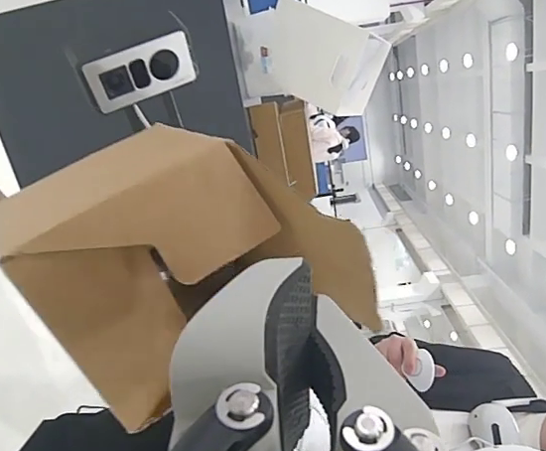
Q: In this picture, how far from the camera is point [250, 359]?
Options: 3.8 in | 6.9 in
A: 3.8 in
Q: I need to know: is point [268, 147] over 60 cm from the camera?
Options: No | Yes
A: Yes
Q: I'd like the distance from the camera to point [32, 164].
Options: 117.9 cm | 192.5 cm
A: 117.9 cm
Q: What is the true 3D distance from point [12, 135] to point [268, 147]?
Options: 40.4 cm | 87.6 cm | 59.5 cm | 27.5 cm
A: 59.5 cm
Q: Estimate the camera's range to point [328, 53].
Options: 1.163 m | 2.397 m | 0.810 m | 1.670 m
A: 1.163 m
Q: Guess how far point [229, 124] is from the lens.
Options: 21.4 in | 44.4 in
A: 44.4 in
